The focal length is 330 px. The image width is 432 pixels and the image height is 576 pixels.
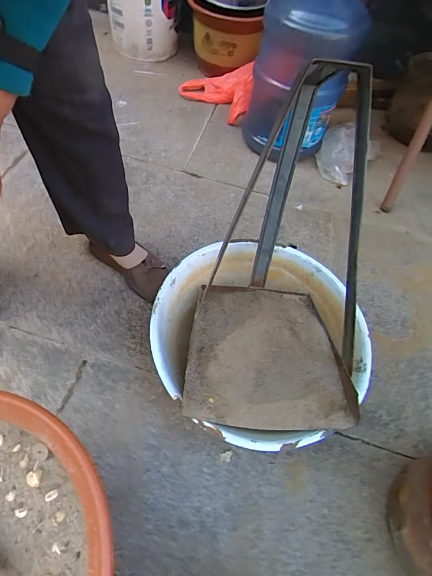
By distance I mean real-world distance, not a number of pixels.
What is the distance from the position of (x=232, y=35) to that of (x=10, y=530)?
4.770ft

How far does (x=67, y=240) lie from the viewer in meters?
0.817

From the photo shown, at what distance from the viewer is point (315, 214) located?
100.2 centimetres

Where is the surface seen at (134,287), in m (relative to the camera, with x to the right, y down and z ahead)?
(-0.189, -0.001, 0.751)

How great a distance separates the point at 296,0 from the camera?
83.7cm

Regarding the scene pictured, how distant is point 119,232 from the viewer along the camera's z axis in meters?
0.677

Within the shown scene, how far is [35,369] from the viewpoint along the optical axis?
0.642 metres

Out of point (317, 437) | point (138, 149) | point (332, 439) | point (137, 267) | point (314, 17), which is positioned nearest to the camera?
point (317, 437)

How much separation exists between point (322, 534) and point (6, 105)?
0.764m

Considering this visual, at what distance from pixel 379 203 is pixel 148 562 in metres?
1.094

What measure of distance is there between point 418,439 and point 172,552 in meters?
0.480

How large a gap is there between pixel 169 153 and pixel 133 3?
0.674 meters

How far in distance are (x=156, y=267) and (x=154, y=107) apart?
767 mm

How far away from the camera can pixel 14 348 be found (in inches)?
25.84

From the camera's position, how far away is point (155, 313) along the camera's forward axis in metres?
0.598

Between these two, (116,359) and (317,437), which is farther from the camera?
(116,359)

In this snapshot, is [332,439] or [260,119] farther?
[260,119]

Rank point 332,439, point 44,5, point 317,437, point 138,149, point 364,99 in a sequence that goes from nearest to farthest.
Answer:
point 44,5, point 364,99, point 317,437, point 332,439, point 138,149

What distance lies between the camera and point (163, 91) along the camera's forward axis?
126.3cm

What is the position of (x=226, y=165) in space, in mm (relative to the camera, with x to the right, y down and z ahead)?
(30, -401, 1082)

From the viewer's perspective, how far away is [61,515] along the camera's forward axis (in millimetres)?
343

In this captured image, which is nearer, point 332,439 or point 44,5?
point 44,5

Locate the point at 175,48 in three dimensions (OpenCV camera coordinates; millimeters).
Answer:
(-182, -1067, 1462)
